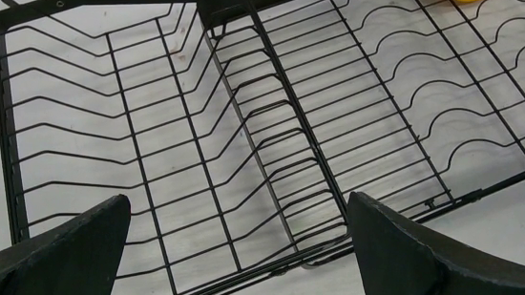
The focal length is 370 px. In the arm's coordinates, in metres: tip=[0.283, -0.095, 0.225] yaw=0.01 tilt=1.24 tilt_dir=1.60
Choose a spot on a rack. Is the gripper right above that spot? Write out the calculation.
Rack: pixel (212, 92)
Spot straight below the gripper: (259, 253)
Gap right in the picture ≈ -0.047 m
Gap up in the picture ≈ 0.157 m
Picture right, in the arm's axes = (cos(yaw), sin(yaw)) = (cos(0.01), sin(0.01)) = (1.000, 0.010)
Picture up, in the arm's axes = (-sin(yaw), cos(yaw)) = (-0.010, 1.000)
Move = gap right × picture right + gap up × picture up = -0.047 × (1.000, 0.010) + 0.157 × (-0.010, 1.000) = (-0.049, 0.157) m
Goal = tip + move = (0.283, -0.095) + (-0.049, 0.157) = (0.234, 0.062) m
Length of the move = √((-0.049)² + 0.157²) = 0.164 m
Lined up (within 0.02 m)? 0.164 ≥ 0.02, so no
